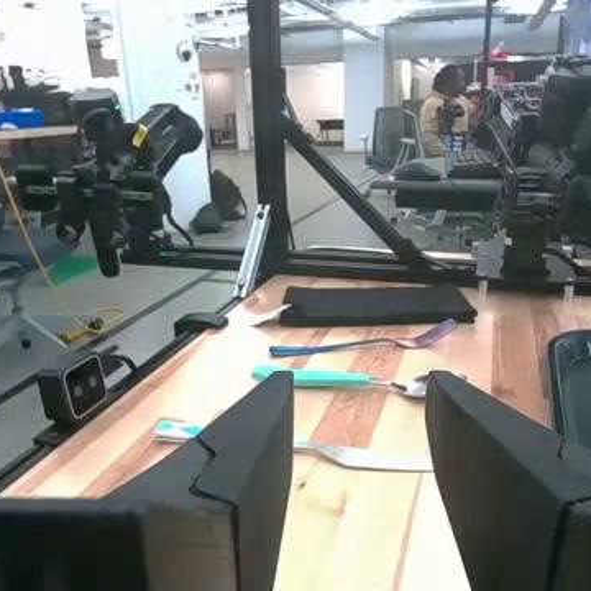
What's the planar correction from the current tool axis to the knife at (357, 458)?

right by 2.4 cm / down by 19.0 cm

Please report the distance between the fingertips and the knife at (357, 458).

29.7 cm

